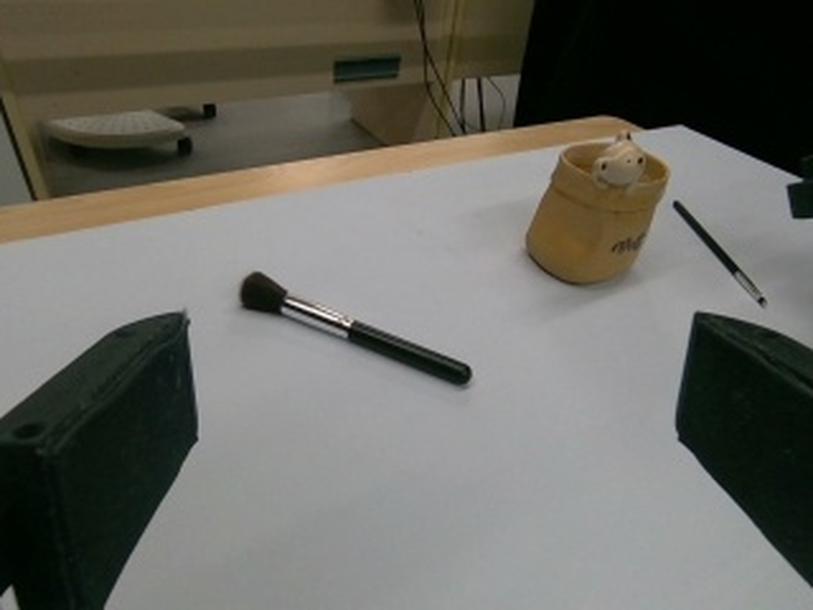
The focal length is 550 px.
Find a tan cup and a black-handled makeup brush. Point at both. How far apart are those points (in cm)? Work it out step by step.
Tan cup: pixel (593, 217), depth ≈ 36.0 cm
Black-handled makeup brush: pixel (265, 298), depth ≈ 33.5 cm
Gap across the image ≈ 21.6 cm
Depth gap = 36.0 − 33.5 = 2.5 cm
Distance = √(gap across the image² + depth gap²) = √(21.6² + 2.5²) = 21.7 cm
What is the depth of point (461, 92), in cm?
179.0
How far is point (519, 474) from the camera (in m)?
0.262
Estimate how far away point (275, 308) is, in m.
0.336
